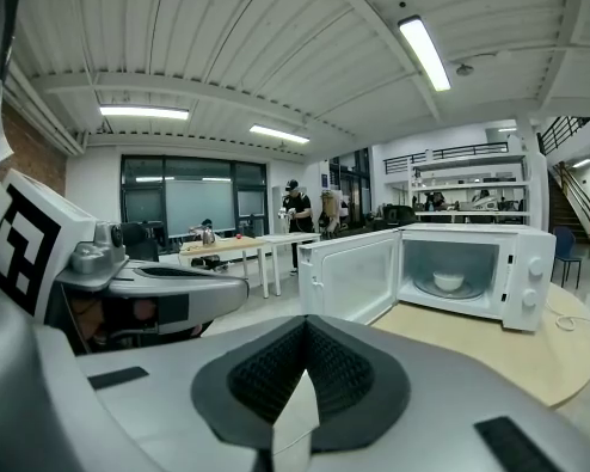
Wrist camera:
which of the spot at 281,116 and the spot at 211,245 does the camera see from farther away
the spot at 281,116

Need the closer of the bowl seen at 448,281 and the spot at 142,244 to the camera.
the bowl seen at 448,281

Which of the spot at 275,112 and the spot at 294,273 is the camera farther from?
the spot at 294,273

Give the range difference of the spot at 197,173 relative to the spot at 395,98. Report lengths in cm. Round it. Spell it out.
one hundred seventy-four centimetres

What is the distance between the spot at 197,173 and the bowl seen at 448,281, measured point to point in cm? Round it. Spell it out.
four hundred eighty-one centimetres

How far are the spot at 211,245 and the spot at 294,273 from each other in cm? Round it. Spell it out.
one hundred seventy-five centimetres

